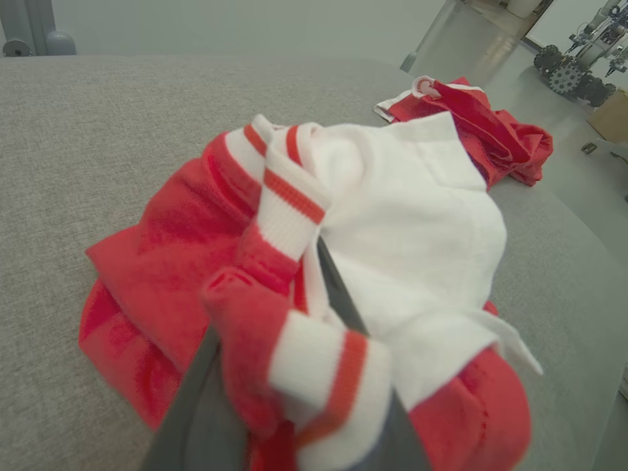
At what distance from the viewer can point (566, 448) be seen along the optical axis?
21.0 centimetres

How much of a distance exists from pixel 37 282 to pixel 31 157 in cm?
7.2

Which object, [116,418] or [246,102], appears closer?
[116,418]

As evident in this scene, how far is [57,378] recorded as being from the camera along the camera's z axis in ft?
0.342

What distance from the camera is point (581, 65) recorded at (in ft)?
7.849

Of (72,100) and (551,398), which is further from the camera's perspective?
(551,398)

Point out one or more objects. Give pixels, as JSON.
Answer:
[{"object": "garment", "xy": [277, 353]}]

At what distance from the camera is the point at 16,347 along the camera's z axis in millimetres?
102

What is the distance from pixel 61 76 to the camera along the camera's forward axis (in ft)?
0.599

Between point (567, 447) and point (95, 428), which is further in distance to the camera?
point (567, 447)

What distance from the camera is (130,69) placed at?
222 millimetres

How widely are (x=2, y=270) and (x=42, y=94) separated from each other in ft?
0.390

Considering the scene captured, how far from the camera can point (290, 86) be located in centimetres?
30.9

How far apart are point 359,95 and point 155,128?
23.4 cm

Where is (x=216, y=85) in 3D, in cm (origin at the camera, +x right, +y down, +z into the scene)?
(-8.4, -13.0, 26.4)

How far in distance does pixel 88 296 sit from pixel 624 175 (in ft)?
8.126

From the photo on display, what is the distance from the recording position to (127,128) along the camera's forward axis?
0.602 feet

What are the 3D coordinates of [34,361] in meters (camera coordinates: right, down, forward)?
(-0.101, 0.046, 0.103)
